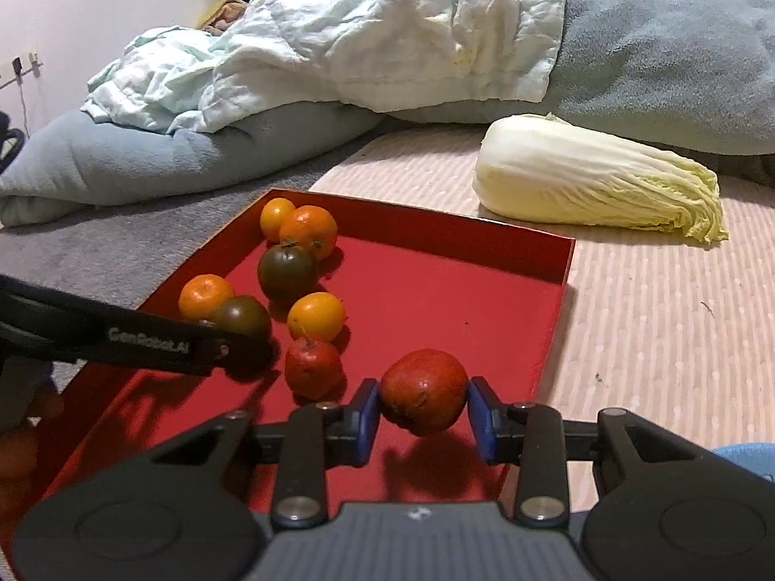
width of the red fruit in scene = 3 centimetres
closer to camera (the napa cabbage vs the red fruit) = the red fruit
